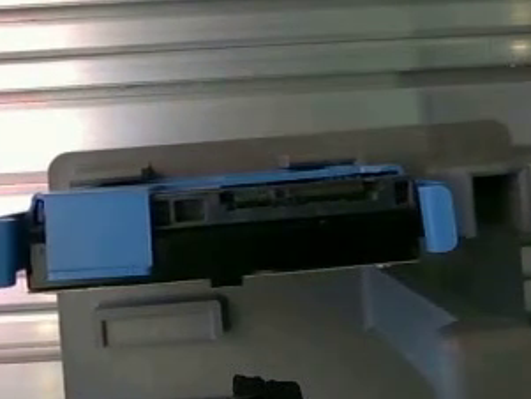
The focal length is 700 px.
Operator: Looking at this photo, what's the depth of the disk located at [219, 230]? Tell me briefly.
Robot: 7 inches or so.
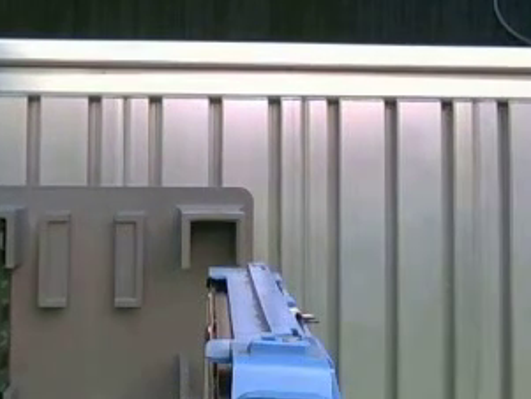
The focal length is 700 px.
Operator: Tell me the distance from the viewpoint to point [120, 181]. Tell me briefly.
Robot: Close to 18 inches.
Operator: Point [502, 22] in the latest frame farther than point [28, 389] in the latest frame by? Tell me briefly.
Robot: Estimated 36 inches.
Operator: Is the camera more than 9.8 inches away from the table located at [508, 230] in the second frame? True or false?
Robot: true
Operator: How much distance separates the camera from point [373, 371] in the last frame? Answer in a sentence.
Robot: It's 19 inches away.
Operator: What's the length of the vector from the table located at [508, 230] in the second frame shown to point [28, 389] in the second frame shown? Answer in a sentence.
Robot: I get 13 inches.
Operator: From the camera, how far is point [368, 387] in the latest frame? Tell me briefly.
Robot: 19 inches.
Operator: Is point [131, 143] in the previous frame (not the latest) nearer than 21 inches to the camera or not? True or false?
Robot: true
